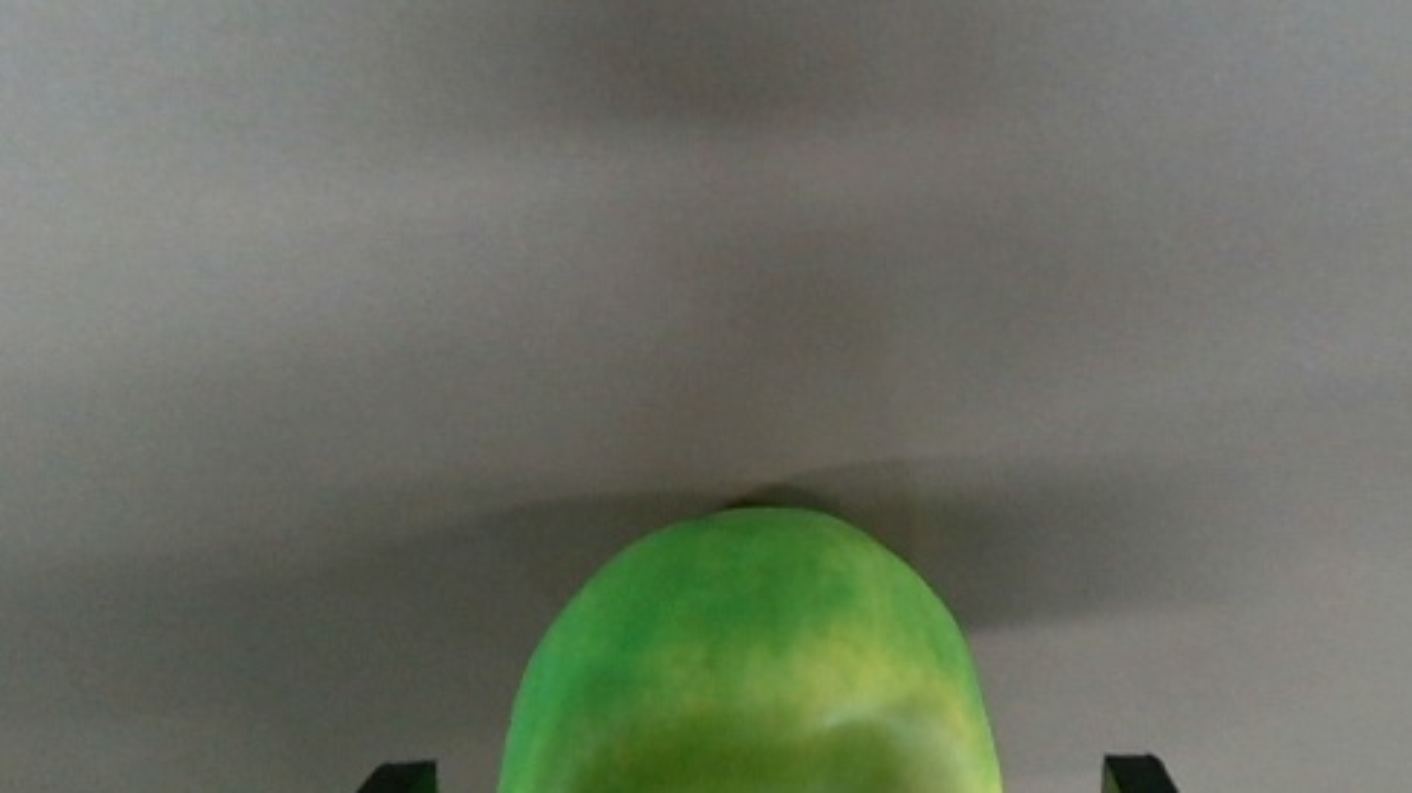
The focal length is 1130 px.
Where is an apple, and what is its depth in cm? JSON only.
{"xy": [753, 779], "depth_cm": 15.9}
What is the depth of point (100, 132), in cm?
18.0
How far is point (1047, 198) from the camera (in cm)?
18.8
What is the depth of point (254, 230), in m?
0.188
